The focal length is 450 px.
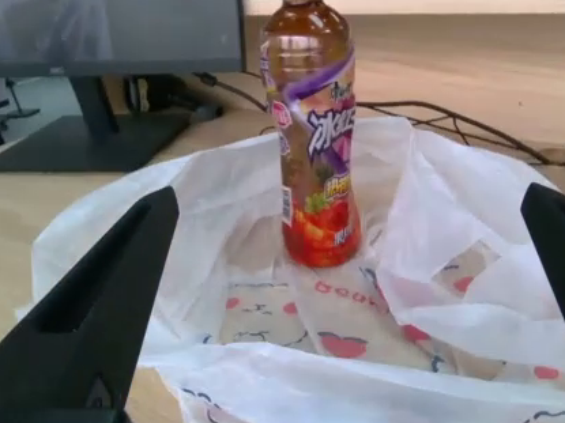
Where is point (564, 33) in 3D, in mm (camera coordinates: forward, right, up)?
(461, 303, 192)

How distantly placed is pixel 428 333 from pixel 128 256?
0.756 feet

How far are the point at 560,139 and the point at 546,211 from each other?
0.49 meters

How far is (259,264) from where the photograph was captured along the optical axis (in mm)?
377

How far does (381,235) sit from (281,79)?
0.494 ft

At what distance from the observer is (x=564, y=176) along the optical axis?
1.474 feet

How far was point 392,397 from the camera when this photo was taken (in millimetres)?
212

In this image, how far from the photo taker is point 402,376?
0.21m

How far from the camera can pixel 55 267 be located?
0.952 feet

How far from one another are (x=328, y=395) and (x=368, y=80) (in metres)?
0.48

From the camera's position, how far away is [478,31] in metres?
0.51

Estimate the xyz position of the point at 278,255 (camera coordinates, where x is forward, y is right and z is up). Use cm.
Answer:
(38.5, -0.3, -3.8)

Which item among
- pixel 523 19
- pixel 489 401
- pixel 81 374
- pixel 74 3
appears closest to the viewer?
pixel 81 374

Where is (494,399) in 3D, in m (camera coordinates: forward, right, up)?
(0.201, 0.099, -0.088)

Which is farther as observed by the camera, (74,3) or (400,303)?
(74,3)

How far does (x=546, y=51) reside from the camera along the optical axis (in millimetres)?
478

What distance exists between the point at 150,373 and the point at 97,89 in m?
0.47

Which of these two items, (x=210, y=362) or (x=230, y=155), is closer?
(x=210, y=362)

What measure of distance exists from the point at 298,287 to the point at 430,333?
0.11 meters

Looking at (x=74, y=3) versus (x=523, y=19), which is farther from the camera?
(x=74, y=3)

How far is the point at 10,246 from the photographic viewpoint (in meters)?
0.47

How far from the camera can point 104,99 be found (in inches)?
25.66

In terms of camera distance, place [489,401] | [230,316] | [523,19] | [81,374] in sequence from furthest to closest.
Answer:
[523,19], [230,316], [489,401], [81,374]
